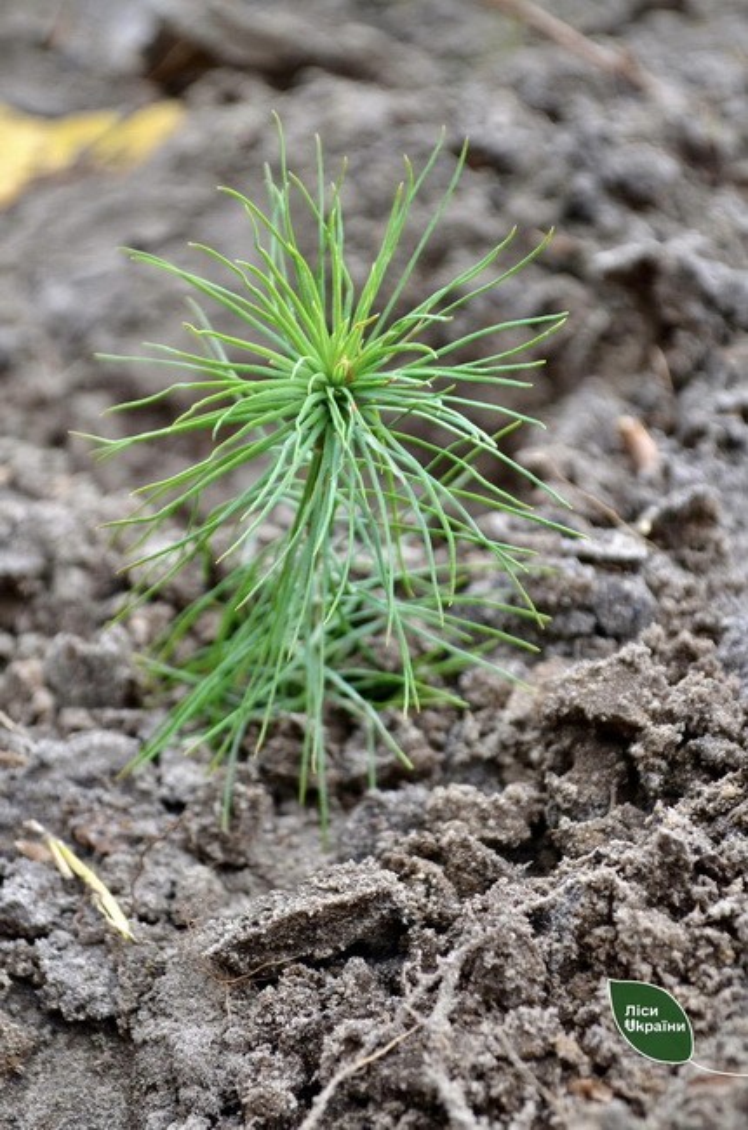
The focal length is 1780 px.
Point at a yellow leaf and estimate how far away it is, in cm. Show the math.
Pixel: (87, 878)
Edge pixels: (32, 821), (134, 939)
Span in the image = √((134 - 32)² + (939 - 821)²) = 156 px
True span ≈ 2.5 cm
Distance = focal length × true span / span in the image = 1780 × 2.5 / 156 = 28.5 cm
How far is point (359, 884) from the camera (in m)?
0.271
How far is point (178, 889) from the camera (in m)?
0.284
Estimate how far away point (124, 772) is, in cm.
29.9
